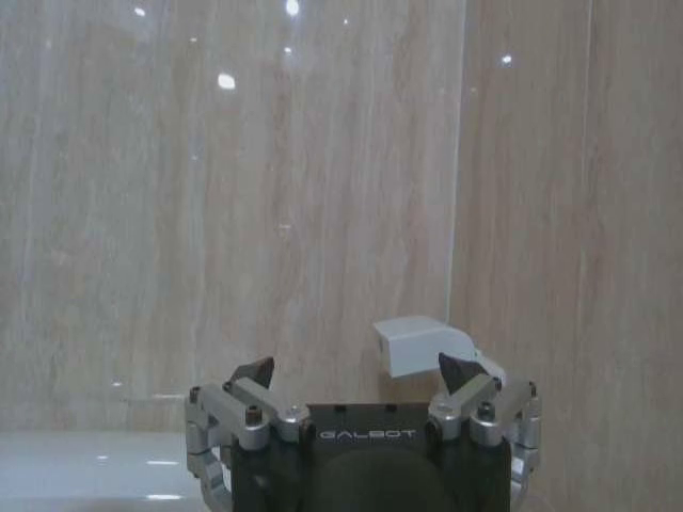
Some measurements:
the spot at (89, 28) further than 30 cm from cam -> yes
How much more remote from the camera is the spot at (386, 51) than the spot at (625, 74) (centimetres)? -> 19.6 cm
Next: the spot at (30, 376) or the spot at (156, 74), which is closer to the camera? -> the spot at (30, 376)
